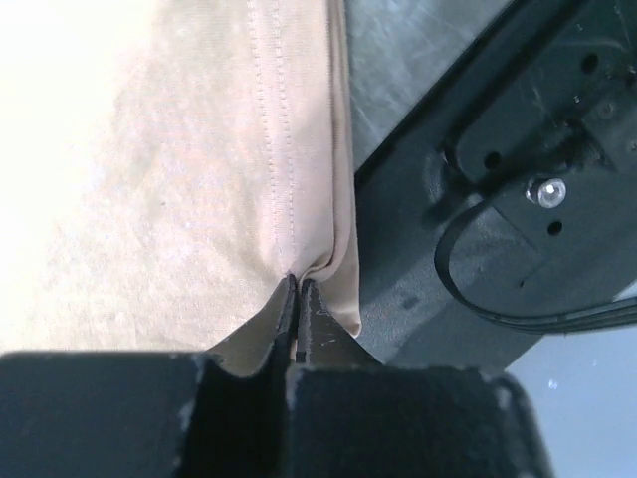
Estimate the camera's range to the surface at (234, 105).
Answer:
approx. 122 millimetres
Work out how far the surface at (497, 99) is from the camera's viewpoint.
Answer:
approx. 124 millimetres
the depth at the surface at (555, 241)?
Answer:
approx. 150 millimetres
Depth reading at the surface at (488, 45)?
Answer:
approx. 122 millimetres
Taking the surface at (189, 100) as the reference, how far behind it is the surface at (133, 279) in depth?
Answer:
approx. 25 millimetres
